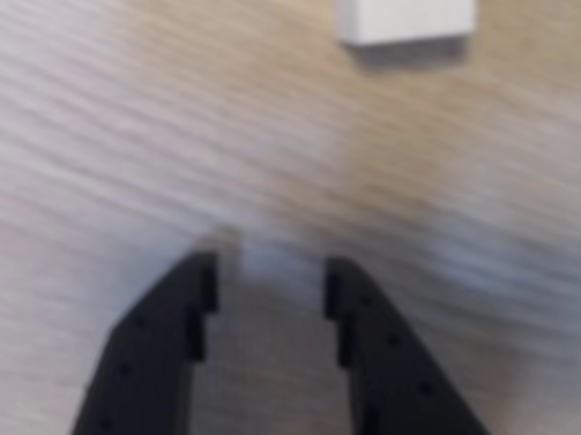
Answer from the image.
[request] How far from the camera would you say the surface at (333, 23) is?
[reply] 12.5 centimeters.
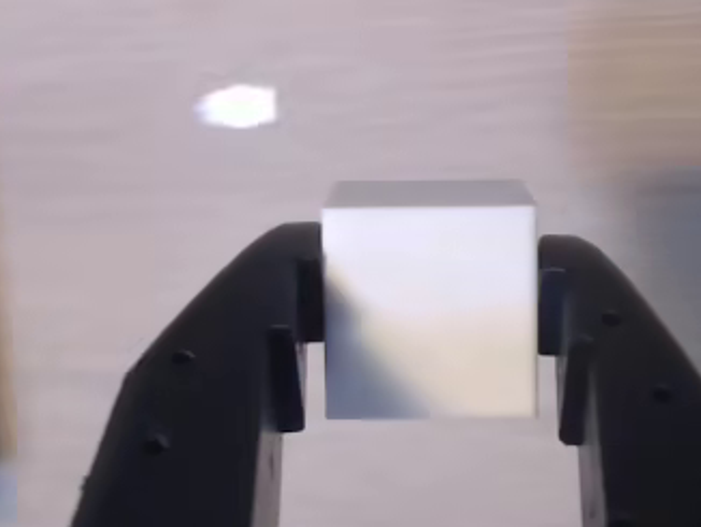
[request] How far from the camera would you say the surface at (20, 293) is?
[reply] 23.8 centimeters.
